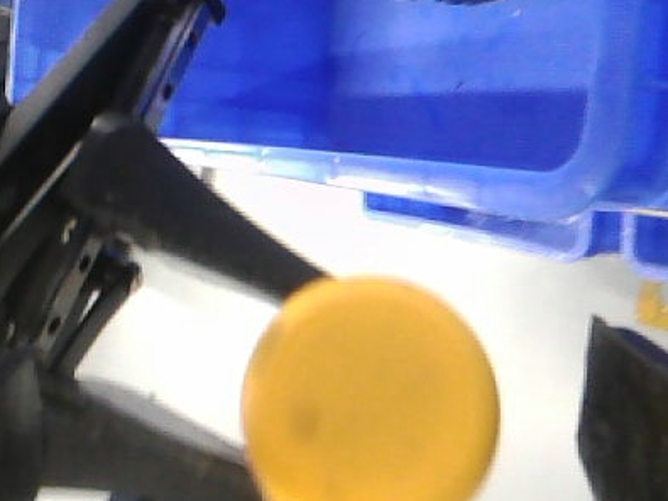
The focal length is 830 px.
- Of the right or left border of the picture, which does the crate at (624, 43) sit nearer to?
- Right.
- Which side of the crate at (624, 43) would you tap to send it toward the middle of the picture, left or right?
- Right.
